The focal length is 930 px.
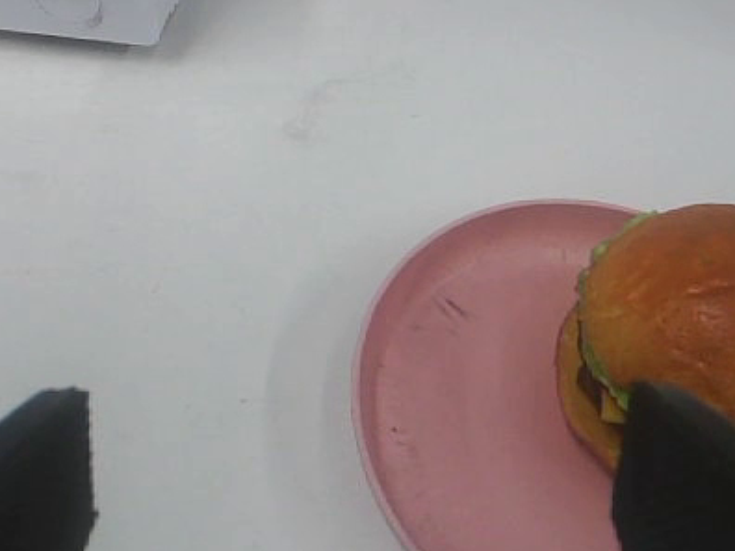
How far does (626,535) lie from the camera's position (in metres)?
0.122

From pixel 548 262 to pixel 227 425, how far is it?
0.560 feet

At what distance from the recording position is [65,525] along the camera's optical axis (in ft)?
0.362

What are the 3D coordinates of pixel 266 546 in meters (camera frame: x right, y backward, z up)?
(-0.039, -0.367, -0.104)

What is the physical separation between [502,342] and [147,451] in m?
0.161

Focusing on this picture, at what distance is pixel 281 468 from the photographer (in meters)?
0.385

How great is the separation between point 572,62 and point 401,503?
1.001 ft

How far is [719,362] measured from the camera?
1.070ft

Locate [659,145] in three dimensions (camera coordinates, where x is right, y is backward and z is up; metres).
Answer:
(0.163, -0.518, 0.073)

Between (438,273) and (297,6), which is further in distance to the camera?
(297,6)

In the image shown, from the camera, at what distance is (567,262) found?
0.450m

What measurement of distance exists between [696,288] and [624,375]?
0.041 m

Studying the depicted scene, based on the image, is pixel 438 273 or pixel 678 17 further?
pixel 678 17

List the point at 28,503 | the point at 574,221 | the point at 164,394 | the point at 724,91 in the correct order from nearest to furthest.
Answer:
the point at 28,503 → the point at 164,394 → the point at 574,221 → the point at 724,91

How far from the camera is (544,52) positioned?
0.560 metres

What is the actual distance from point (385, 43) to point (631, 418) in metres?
0.463

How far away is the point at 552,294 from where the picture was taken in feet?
1.449

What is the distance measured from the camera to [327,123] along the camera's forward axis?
0.508 meters

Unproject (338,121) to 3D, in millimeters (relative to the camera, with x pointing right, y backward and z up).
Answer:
(-16, -509, 86)

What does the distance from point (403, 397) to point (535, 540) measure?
0.077 metres

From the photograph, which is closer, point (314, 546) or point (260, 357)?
point (314, 546)

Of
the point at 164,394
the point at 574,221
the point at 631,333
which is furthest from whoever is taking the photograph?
the point at 574,221

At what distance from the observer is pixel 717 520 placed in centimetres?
9.7
